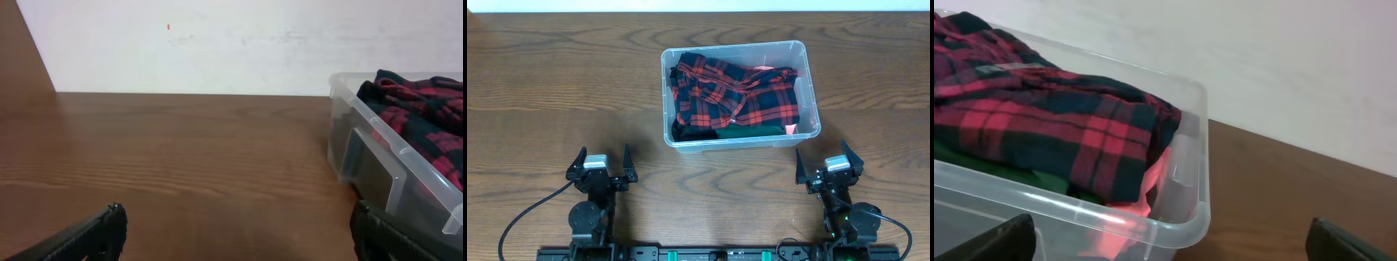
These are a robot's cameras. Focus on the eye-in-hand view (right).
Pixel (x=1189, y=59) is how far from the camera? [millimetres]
I'd say 586 millimetres.

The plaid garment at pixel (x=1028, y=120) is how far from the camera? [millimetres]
I'd say 196 millimetres.

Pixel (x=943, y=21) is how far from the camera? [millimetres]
I'd say 316 millimetres.

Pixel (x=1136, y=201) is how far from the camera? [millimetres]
I'd say 207 millimetres.

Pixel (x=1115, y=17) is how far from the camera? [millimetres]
I'd say 577 millimetres.

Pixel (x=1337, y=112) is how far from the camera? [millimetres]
I'd say 576 millimetres.

